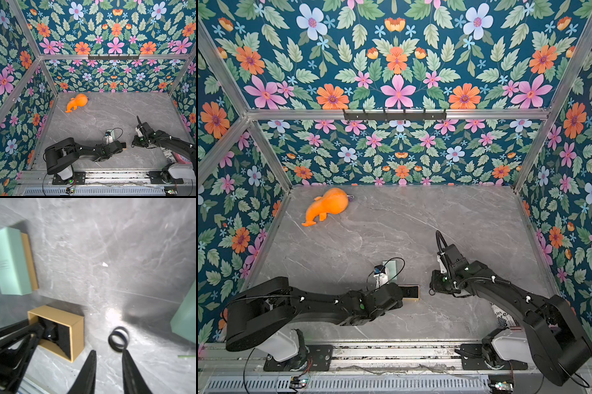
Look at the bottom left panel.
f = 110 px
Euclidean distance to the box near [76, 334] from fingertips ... 54 mm
